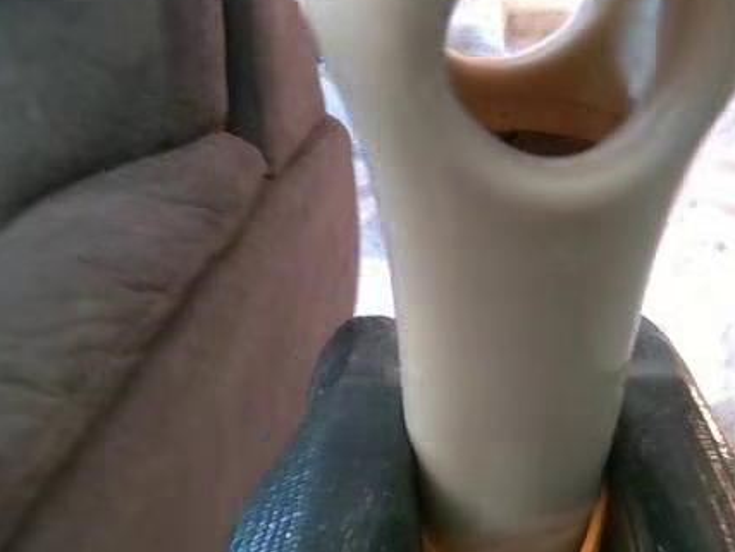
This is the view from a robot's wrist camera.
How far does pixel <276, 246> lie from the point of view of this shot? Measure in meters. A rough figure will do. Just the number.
0.81
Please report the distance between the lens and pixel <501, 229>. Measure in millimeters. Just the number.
55
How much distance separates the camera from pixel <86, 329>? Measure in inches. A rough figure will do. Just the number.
21
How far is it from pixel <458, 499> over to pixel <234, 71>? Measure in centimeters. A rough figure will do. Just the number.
79
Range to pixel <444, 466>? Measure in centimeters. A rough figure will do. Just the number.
6
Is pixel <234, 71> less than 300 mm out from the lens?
Nope
